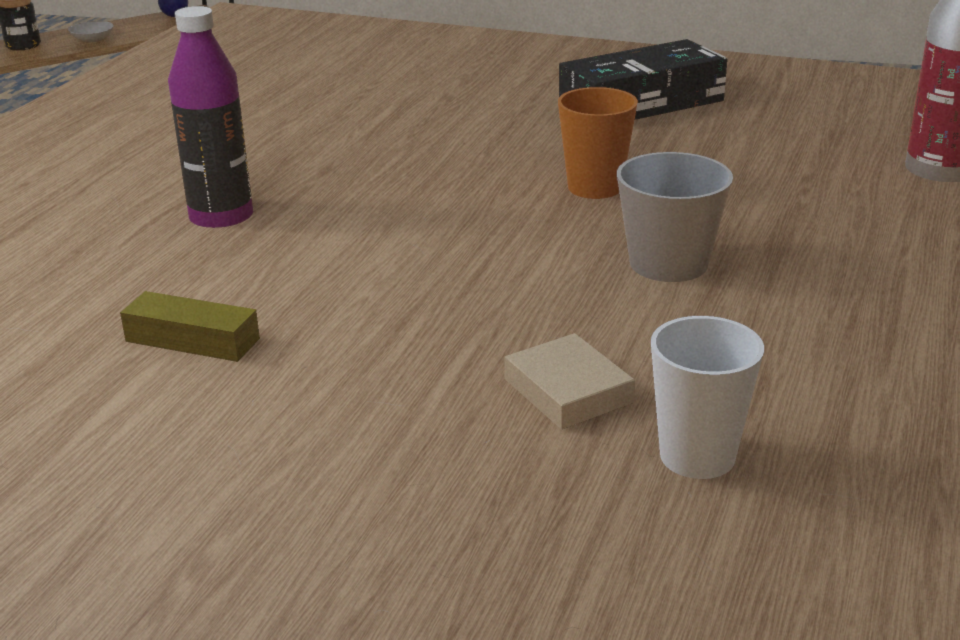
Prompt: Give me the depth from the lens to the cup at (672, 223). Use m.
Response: It's roughly 0.968 meters from the lens.

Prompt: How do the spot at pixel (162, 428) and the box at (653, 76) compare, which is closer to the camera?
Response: The spot at pixel (162, 428), it seems.

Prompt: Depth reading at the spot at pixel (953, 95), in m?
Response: Maybe 1.120 meters.

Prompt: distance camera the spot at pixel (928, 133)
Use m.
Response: Depth: 1.149 meters.

